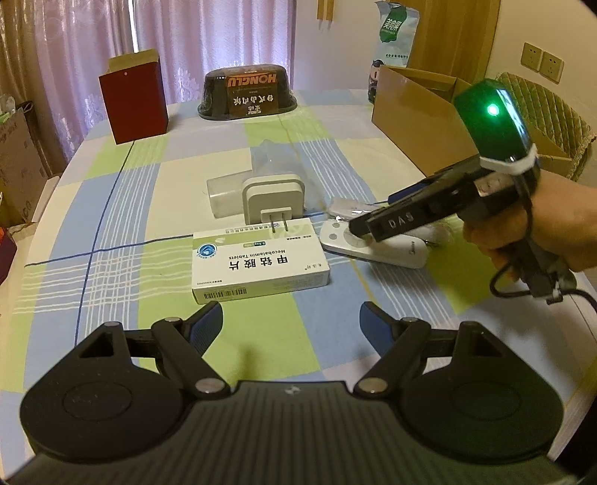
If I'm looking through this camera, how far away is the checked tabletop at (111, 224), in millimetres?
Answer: About 294 millimetres from the camera.
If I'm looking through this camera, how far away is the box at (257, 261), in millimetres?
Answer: About 238 millimetres from the camera.
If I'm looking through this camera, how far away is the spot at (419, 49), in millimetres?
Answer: About 613 millimetres from the camera.
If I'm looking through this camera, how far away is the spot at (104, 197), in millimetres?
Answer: About 329 millimetres from the camera.
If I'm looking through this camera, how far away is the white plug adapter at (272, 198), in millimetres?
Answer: About 261 millimetres from the camera.
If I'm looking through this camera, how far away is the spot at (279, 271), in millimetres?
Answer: About 234 millimetres from the camera.
